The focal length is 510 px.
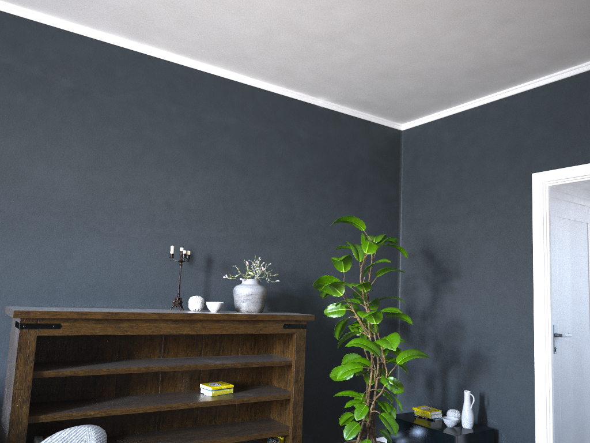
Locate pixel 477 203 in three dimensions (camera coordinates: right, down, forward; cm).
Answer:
(150, -22, 421)

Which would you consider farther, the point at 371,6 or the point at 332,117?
the point at 332,117

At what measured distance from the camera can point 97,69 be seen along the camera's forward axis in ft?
11.2

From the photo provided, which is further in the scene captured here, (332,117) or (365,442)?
(332,117)

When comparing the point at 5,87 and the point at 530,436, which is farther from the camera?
the point at 530,436

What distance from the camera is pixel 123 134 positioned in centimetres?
347

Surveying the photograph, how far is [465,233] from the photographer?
4.28m

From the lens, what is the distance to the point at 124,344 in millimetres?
3329

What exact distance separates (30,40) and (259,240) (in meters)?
2.04

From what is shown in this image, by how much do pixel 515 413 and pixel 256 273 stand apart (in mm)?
2172

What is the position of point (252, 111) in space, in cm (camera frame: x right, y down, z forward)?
(-34, -94, 407)

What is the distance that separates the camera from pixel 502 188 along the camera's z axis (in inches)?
159

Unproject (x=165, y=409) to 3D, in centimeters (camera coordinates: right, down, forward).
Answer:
(-78, 109, 310)

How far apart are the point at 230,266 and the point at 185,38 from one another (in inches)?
64.6

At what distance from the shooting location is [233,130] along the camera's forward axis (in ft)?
13.0

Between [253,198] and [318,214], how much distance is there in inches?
25.2

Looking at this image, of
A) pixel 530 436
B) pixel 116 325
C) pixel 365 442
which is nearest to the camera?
pixel 116 325

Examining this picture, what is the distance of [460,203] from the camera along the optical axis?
4346 mm

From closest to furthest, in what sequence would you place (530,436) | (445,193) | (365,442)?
(365,442), (530,436), (445,193)

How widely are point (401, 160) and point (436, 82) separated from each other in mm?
1092

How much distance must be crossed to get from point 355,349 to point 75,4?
335 cm

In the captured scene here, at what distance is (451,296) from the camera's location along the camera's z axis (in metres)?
4.33

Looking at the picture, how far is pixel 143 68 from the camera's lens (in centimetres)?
359
